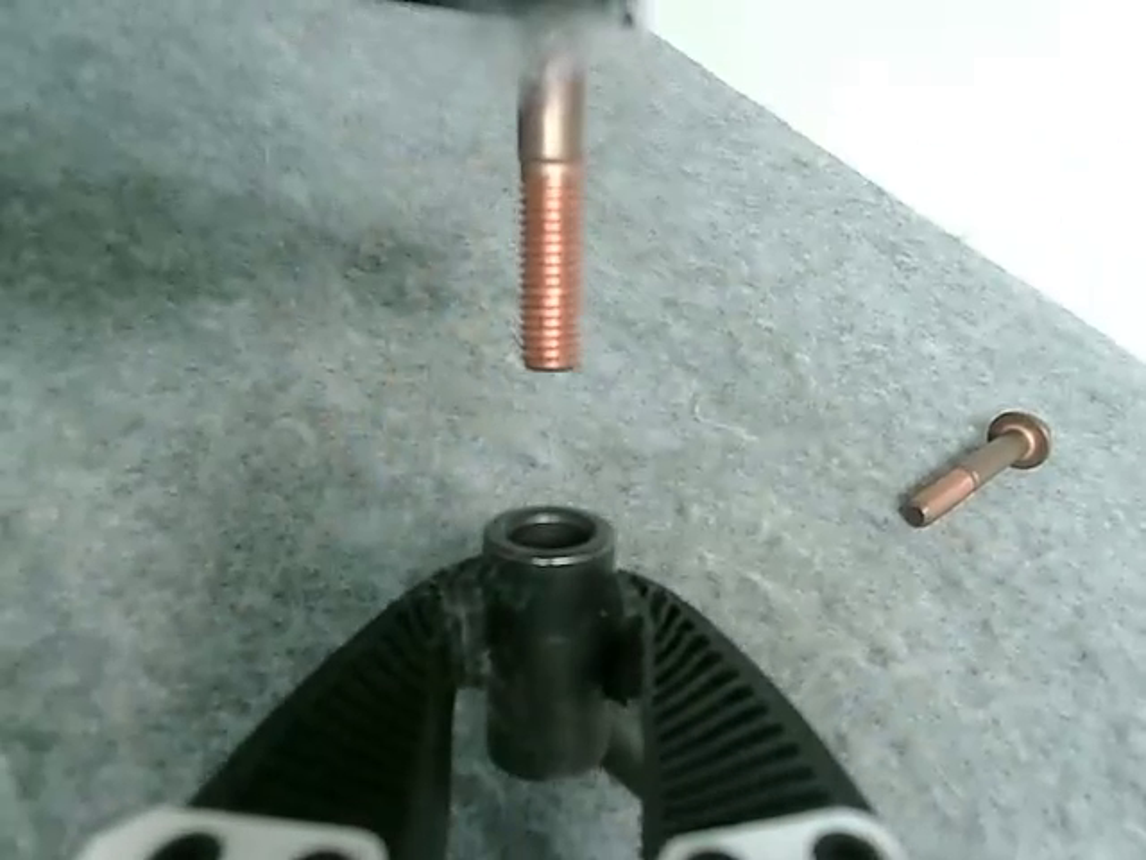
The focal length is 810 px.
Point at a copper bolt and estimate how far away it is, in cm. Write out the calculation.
Location: (550, 108)
Opposite edges: (546, 370), (552, 58)
Span in the image = sqrt((552 - 546)**2 + (370 - 58)**2) = 312 px
Actual span ~ 4.3 cm
Distance = focal length * actual span / span in the image = 810 * 4.3 / 312 = 11.2 cm
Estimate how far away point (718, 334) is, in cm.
29.9
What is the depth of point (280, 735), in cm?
8.5
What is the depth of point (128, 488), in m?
0.176
